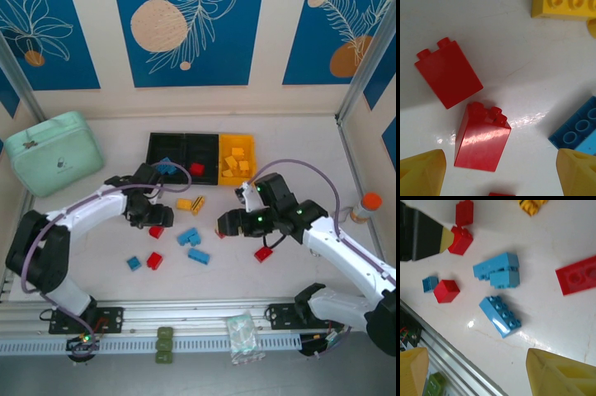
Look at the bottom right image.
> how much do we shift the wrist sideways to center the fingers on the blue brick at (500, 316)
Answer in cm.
right: 3.3
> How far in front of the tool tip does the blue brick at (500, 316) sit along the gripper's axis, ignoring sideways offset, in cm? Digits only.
12.1
